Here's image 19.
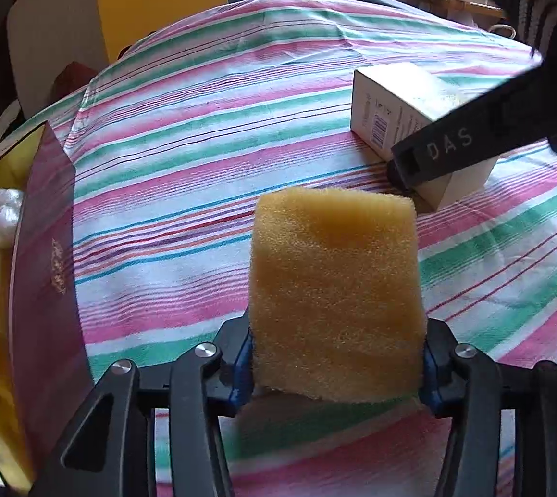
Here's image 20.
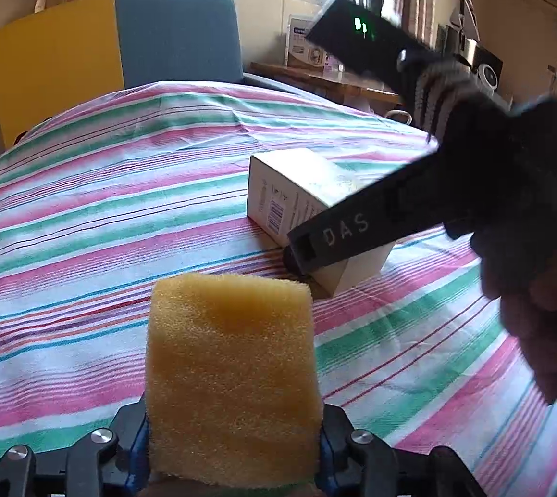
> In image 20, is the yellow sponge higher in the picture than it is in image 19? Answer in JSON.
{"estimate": "no"}
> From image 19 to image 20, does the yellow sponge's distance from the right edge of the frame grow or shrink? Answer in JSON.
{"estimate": "grow"}
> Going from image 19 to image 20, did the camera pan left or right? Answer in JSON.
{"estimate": "right"}
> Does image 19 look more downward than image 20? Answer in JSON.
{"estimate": "yes"}
